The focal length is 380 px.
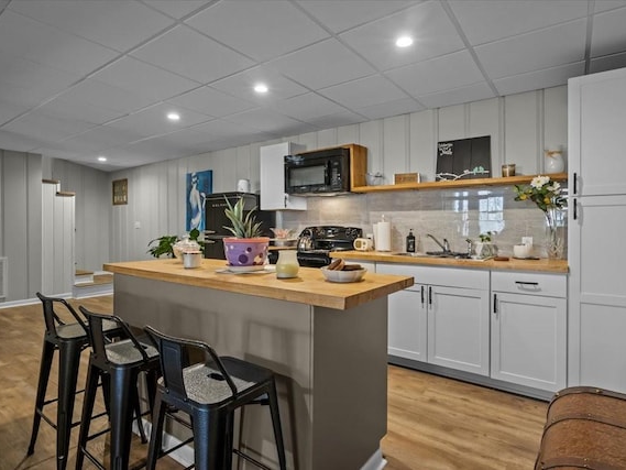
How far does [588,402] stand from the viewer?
4.33 ft

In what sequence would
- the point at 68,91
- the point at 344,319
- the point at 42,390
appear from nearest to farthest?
the point at 344,319, the point at 42,390, the point at 68,91

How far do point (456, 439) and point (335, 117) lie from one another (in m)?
3.16

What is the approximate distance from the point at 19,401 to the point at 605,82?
4530mm

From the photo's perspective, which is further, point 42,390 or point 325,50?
point 325,50

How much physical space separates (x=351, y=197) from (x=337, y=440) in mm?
3059

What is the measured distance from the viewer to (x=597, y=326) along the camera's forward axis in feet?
7.95

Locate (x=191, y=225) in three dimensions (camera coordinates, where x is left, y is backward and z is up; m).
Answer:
(1.95, -6.17, 0.16)

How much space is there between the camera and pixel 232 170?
18.5 feet

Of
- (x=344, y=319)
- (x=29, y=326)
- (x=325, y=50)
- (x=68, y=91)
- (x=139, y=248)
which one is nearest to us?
(x=344, y=319)

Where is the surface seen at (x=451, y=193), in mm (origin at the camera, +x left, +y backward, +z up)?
(-1352, -3658, 408)

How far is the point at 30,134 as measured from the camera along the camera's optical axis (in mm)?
4972

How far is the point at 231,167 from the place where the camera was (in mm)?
5661

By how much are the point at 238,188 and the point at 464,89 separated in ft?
10.9

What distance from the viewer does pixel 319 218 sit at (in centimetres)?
464

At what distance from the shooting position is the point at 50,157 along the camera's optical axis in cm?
679

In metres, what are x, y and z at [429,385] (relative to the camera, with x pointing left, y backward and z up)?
(-0.90, -2.91, -1.16)

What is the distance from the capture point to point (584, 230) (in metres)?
2.49

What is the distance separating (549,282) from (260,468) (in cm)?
220

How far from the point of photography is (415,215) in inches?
152

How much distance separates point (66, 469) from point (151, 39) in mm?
2502

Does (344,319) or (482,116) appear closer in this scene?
(344,319)

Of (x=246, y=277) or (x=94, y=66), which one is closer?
(x=246, y=277)
